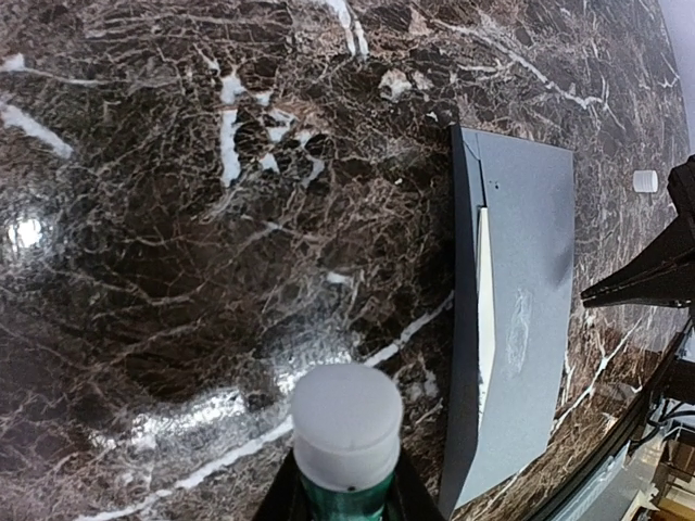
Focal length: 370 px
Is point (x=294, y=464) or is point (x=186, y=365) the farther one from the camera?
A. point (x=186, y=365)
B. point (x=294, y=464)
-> A
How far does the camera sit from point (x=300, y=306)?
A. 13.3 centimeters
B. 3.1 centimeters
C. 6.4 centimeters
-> A
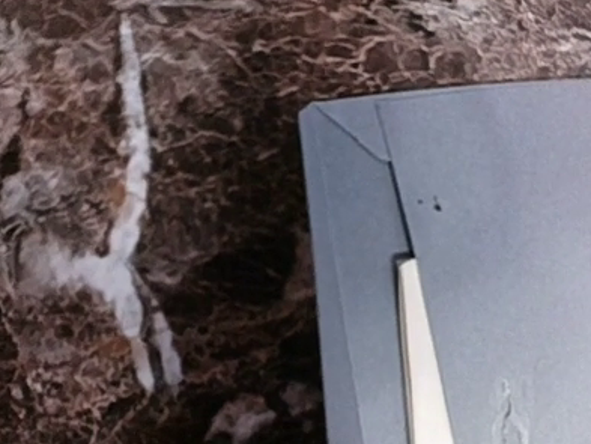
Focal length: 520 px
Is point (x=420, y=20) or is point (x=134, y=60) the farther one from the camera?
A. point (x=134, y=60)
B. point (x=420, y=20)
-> B
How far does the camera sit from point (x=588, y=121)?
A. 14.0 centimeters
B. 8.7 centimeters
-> A
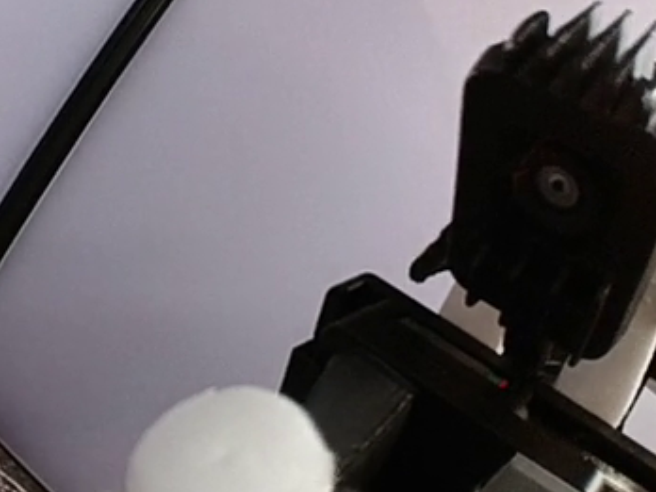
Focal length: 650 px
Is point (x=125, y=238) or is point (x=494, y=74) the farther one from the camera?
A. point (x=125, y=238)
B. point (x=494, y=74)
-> A
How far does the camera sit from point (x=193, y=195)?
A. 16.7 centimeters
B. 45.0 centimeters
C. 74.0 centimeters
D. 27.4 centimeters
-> C
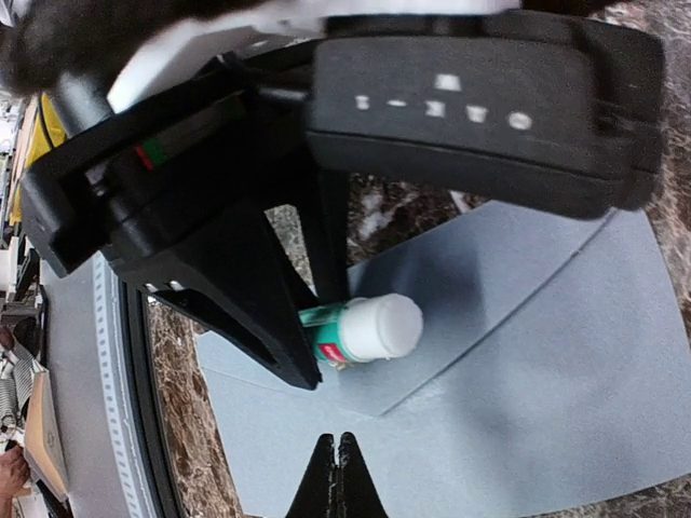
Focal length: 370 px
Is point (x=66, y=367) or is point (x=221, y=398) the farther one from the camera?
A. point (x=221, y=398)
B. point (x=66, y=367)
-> B
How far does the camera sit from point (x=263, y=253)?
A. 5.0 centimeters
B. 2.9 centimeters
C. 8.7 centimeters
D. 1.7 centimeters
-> C
